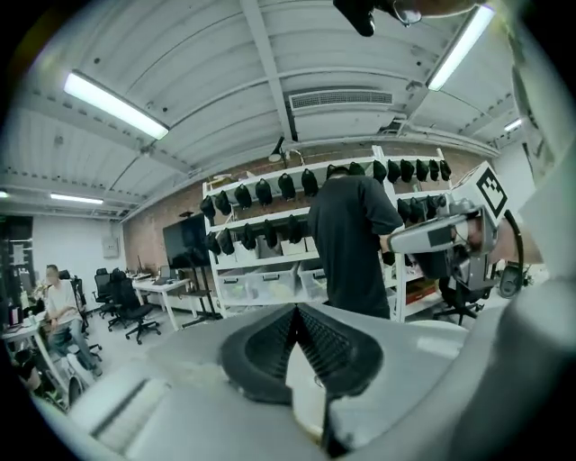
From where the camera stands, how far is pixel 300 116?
4.293 feet

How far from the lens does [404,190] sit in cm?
159.8

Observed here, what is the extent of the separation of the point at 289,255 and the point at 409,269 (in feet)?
4.233

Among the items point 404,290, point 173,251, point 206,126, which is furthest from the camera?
point 173,251

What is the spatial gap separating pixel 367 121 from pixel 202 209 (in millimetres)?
2307

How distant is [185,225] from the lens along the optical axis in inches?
67.77

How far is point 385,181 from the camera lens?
1.142 metres

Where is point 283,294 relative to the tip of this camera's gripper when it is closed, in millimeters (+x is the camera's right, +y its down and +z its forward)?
(-96, 560, 1201)

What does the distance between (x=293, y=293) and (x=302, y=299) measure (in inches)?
4.33

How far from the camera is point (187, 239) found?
171.3 centimetres

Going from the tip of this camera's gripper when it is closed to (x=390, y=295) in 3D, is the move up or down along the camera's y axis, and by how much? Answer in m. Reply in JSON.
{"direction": "down", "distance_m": 0.562}

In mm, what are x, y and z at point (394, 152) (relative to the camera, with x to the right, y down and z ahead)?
(1632, -1302, 1663)

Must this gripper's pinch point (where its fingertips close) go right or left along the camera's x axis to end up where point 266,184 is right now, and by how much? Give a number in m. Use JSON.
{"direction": "left", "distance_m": 0.250}

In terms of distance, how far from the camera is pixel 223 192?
135.2 centimetres

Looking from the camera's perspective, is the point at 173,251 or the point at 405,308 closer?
the point at 405,308

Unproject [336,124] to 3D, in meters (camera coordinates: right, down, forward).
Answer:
(0.573, -1.419, 1.432)

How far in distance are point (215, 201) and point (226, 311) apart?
4.168 feet

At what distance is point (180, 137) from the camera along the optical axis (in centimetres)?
143.8

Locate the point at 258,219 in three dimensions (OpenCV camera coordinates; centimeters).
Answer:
(-32.4, -15.0, 131.3)

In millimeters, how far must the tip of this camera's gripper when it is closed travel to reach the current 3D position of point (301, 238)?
1167

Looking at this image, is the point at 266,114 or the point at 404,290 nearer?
the point at 404,290

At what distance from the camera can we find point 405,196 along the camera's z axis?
1.112m

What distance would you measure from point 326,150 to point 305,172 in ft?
3.298

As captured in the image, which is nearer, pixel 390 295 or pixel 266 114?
pixel 390 295

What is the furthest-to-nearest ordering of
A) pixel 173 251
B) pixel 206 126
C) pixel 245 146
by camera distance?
1. pixel 245 146
2. pixel 173 251
3. pixel 206 126

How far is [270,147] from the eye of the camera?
1.848m

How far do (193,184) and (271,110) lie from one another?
194.8cm
